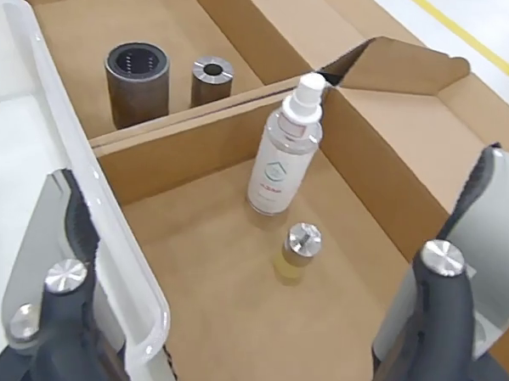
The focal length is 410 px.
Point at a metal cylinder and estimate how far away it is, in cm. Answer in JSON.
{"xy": [148, 104], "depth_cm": 34.4}
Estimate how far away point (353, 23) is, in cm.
58.6
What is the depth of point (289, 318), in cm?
30.3
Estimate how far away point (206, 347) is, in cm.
27.9
